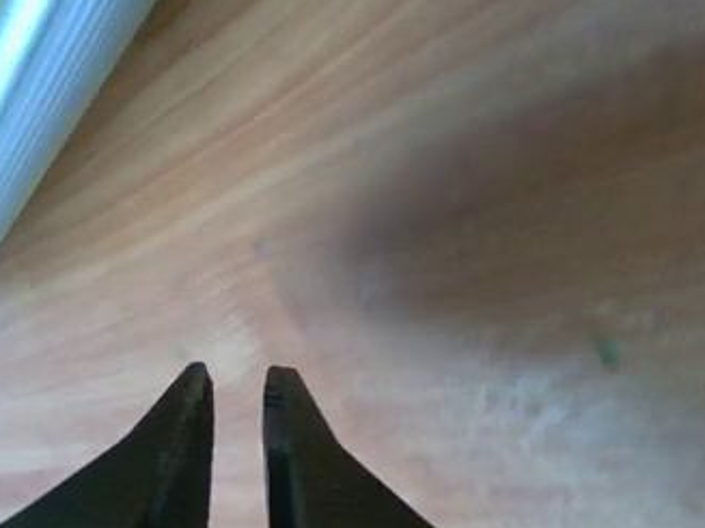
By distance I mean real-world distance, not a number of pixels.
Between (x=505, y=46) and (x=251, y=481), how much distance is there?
12.4 centimetres

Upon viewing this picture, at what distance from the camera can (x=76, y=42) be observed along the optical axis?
0.259 feet

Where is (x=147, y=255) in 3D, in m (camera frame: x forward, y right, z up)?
(0.195, -0.044, 0.002)

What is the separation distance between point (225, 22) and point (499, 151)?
5.2cm

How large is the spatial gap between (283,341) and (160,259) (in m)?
0.035

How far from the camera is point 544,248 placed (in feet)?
0.414

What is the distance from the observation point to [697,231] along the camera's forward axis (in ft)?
0.363

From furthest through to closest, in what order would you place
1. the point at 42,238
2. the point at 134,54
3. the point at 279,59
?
the point at 42,238
the point at 134,54
the point at 279,59

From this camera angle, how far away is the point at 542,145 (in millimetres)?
120

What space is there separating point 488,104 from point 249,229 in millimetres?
60

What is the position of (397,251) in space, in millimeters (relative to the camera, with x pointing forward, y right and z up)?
(145, 7, 2)

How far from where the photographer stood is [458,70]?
123 mm

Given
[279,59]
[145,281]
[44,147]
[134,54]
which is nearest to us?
[44,147]

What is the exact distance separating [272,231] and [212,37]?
35 millimetres

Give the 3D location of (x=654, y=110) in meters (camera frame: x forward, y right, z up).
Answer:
(0.108, 0.034, 0.017)

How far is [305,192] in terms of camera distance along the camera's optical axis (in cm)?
15.3

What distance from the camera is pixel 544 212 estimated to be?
0.406 feet

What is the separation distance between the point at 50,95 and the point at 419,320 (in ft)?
0.254

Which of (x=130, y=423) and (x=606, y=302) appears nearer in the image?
(x=606, y=302)

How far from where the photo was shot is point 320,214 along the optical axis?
0.153 metres

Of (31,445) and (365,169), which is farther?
(31,445)

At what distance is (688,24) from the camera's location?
0.101 metres

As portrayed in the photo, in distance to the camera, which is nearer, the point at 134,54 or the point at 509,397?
the point at 509,397
